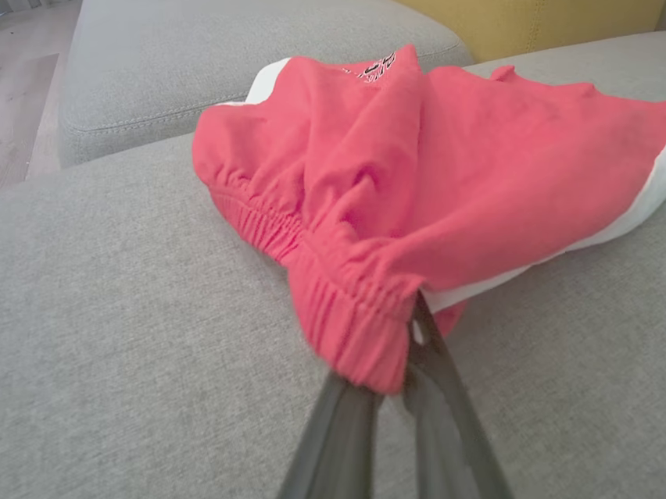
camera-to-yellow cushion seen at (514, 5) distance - 50.0 centimeters.
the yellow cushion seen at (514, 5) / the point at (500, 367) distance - 56.5 centimeters.
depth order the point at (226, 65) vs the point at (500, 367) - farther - The point at (226, 65).
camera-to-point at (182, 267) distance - 18.7 centimeters.
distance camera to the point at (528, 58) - 35.4 centimeters.
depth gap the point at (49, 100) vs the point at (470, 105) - 124.0 centimeters.
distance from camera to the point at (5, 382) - 15.7 centimeters.
